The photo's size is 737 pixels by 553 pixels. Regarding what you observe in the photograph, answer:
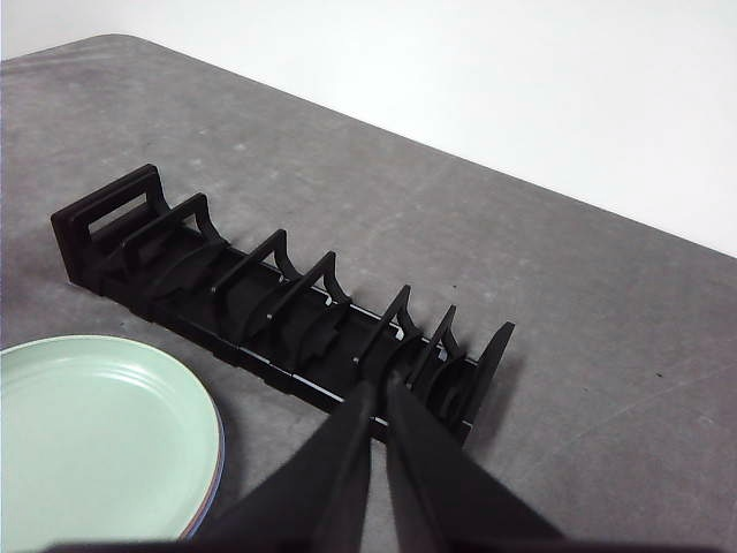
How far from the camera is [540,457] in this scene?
0.437 metres

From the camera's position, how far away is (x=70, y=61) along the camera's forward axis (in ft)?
2.779

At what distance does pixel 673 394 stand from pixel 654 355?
5.0 cm

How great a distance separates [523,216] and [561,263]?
0.325 ft

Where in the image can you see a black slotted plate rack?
(289, 305)

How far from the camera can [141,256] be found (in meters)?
0.500

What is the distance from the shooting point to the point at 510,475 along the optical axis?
421 mm

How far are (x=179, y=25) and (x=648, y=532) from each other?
998 mm

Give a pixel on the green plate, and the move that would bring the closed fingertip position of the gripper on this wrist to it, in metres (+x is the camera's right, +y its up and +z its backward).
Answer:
(98, 433), offset (-0.209, -0.089, -0.266)

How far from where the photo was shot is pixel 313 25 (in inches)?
32.01

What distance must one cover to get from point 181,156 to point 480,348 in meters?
0.465

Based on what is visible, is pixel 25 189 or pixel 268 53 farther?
pixel 268 53

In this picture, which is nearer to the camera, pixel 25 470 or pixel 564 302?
pixel 25 470

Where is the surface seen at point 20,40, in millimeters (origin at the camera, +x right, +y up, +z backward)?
(-648, 425, -937)

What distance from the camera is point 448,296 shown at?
1.867ft

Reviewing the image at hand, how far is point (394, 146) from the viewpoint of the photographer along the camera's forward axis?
2.648ft

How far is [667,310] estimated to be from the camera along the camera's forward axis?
0.608 m

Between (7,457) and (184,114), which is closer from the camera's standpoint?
(7,457)

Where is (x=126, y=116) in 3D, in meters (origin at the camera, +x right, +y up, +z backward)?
(-0.359, 0.226, -0.745)
